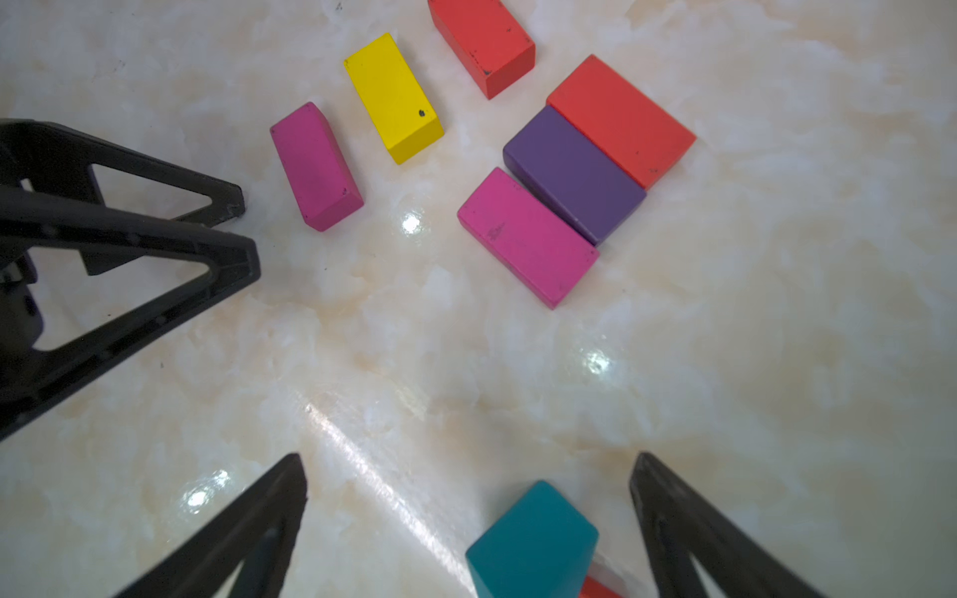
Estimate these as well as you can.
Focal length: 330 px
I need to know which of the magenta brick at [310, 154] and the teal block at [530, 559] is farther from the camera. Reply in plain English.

In this photo, of the magenta brick at [310, 154] and the teal block at [530, 559], the more distant one is the magenta brick.

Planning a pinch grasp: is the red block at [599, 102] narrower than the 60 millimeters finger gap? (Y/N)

Y

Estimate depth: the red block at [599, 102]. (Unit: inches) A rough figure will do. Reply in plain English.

The depth of the red block at [599, 102] is 6 inches.

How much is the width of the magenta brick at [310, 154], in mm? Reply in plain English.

The true width of the magenta brick at [310, 154] is 31 millimeters.

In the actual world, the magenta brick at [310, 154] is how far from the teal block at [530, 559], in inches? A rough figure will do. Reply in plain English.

The segment joining the magenta brick at [310, 154] and the teal block at [530, 559] has a length of 8 inches.

